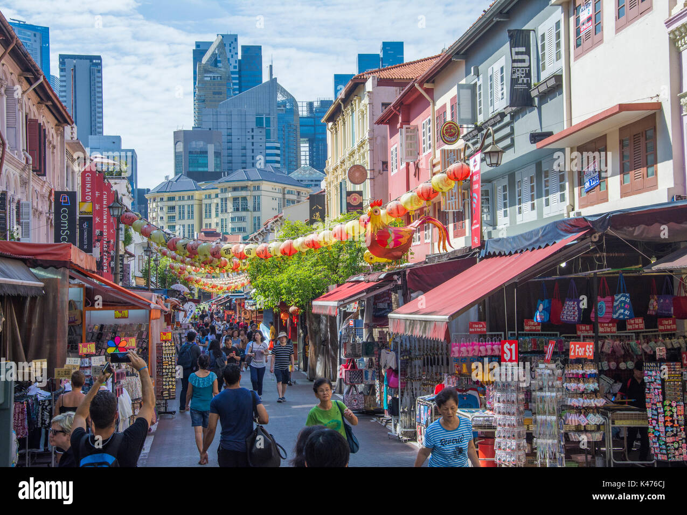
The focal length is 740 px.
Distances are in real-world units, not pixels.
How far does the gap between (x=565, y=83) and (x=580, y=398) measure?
32.7ft

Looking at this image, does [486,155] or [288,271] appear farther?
[288,271]

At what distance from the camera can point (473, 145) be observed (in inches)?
936

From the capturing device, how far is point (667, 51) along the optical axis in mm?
13992

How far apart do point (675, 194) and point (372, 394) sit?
8.18 metres

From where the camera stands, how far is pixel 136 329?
19.0 meters

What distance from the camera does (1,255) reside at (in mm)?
11619

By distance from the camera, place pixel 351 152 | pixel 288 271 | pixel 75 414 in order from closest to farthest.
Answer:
pixel 75 414, pixel 288 271, pixel 351 152

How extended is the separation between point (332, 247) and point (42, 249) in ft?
53.0

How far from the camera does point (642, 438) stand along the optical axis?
1154 centimetres

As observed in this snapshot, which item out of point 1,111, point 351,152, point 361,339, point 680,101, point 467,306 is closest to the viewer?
point 467,306

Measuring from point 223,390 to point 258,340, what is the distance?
1016 cm

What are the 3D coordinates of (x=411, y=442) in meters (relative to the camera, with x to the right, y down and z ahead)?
(1.31, 3.57, 14.32)

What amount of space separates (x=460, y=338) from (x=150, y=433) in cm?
662

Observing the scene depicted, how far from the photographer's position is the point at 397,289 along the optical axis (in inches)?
725

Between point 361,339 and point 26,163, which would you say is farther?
point 26,163

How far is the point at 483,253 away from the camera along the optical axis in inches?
578

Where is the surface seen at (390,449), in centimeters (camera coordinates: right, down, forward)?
(86, 351, 1350)

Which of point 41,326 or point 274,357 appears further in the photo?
point 274,357

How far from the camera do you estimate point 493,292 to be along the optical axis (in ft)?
35.4

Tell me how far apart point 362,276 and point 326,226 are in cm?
478

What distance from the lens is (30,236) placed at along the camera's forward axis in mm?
25051

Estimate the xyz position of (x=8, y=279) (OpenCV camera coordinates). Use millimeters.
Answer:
(-4641, 302, 10230)
